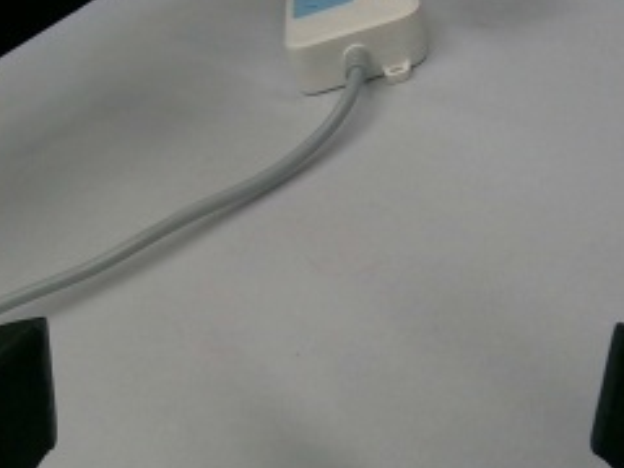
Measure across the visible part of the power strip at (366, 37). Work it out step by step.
Real span ≈ 6.9 cm
Endpoints: (287, 37), (425, 37)
Span in the image = 425 - 287 = 138 px
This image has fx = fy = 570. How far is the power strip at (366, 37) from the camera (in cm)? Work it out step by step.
Distance = focal length × real span / span in the image = 570 × 6.9 / 138 = 28.5 cm
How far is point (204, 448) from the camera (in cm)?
18.8
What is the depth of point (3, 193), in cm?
35.6
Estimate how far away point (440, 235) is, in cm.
21.2
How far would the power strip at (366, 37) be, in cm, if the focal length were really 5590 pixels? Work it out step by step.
Distance = focal length × real span / span in the image = 5590 × 6.9 / 138 = 279.5 cm
